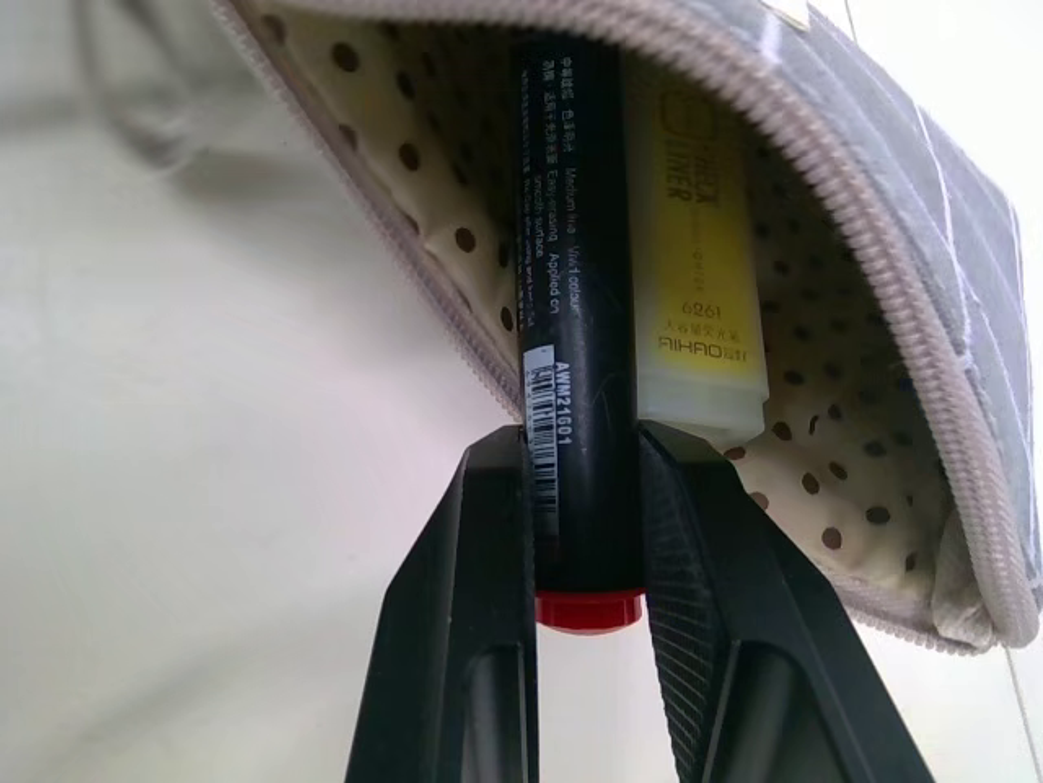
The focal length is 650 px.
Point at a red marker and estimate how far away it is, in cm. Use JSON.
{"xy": [571, 310], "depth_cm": 9.3}
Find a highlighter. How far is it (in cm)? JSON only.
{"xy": [696, 261], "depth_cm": 10.4}
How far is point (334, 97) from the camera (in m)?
0.089
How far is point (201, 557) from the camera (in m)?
0.122
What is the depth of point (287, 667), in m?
0.126
